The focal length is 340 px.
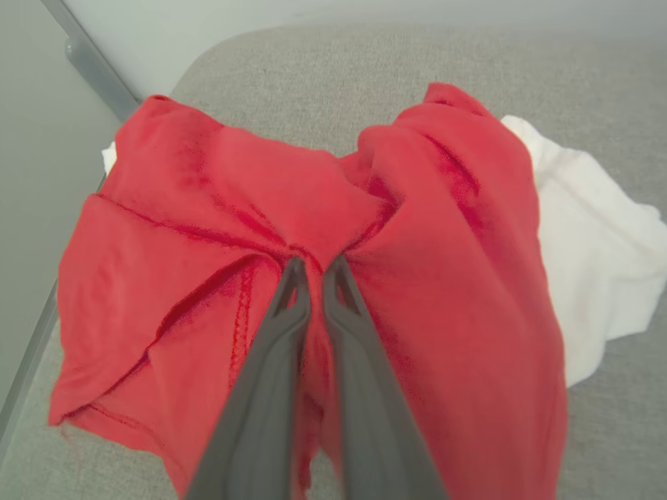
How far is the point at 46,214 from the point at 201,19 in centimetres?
36.6

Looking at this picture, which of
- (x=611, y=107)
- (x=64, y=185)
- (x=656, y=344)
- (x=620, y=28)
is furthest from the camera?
(x=64, y=185)

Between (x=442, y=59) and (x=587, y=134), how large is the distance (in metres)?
0.111

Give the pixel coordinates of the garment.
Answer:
(220, 207)

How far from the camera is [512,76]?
23.0cm

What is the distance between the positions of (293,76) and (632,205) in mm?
229

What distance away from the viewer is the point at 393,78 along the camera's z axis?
9.48 inches

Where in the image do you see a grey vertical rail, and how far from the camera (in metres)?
(94, 69), 0.524 metres

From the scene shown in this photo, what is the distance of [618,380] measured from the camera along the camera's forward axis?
15.0cm

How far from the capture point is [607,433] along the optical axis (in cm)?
14.3

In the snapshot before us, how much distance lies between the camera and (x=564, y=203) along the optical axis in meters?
0.160

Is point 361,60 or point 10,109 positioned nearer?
point 361,60

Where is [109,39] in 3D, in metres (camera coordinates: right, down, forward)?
(-0.377, -0.355, 0.540)

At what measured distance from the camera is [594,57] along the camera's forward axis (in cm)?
23.4

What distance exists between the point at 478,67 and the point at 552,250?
0.504ft

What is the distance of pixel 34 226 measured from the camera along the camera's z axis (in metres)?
0.474

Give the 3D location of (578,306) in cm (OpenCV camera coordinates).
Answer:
(10.7, 2.5, 14.9)

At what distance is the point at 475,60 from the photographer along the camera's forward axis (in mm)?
241

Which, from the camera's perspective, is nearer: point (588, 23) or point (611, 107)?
point (611, 107)
